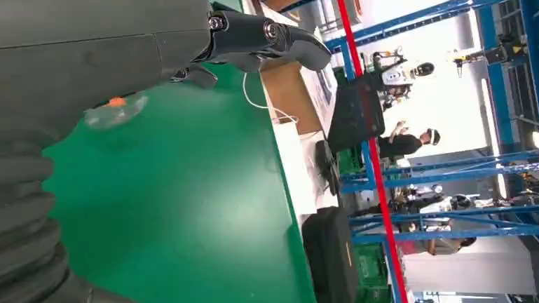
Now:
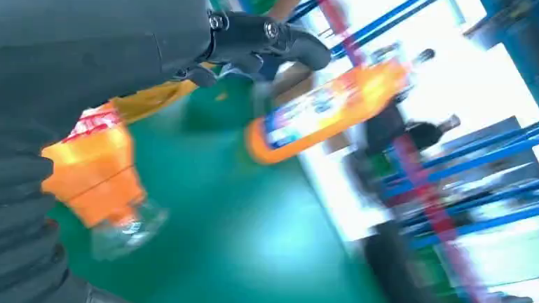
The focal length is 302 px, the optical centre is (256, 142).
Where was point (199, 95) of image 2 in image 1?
hidden
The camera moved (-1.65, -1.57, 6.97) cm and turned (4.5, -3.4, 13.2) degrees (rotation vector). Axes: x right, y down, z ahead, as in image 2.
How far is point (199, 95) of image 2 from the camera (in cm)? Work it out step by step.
Same point in image 1: hidden, so can't triangulate
Depth ≈ 51.0 cm
